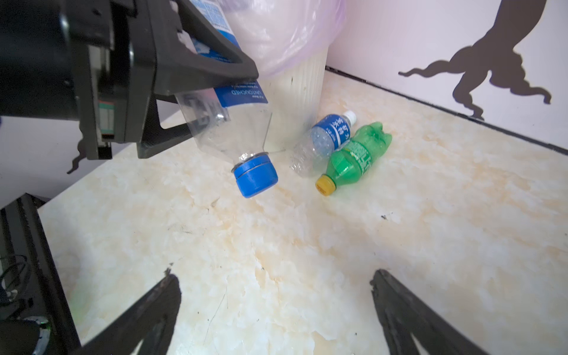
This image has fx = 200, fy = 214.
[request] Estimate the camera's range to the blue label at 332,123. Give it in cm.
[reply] 36.1
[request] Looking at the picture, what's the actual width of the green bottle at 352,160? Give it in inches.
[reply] 2.0
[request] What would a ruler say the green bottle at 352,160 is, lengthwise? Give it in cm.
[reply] 15.1
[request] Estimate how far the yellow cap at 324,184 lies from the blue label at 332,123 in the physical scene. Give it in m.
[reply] 0.111
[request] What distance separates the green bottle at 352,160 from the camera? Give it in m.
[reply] 0.320
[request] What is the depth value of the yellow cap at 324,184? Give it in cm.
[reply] 32.0
